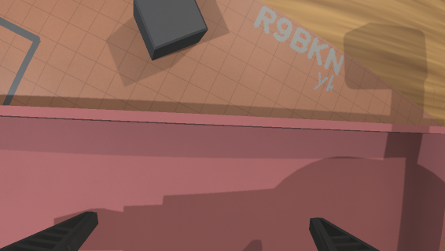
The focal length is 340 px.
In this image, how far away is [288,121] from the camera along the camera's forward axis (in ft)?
0.424

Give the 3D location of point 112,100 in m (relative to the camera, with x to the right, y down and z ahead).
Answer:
(-0.047, -0.010, 0.140)

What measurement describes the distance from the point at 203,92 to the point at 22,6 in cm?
9.3

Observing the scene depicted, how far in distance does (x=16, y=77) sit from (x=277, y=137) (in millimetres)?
121

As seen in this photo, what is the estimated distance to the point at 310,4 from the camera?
0.164m

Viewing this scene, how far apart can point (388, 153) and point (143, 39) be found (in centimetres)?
13.8

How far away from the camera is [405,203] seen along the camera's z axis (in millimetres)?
175

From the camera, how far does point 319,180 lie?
0.524ft

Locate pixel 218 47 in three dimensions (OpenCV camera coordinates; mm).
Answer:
(-2, -35, 151)

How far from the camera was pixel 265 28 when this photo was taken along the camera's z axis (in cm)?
15.7

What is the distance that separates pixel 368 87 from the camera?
0.171 metres

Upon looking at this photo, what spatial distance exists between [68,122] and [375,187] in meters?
0.155

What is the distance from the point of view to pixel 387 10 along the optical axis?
0.177m

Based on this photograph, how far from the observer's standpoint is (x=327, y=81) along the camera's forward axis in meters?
0.165

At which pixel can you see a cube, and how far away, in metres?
[168, 18], 0.123 metres
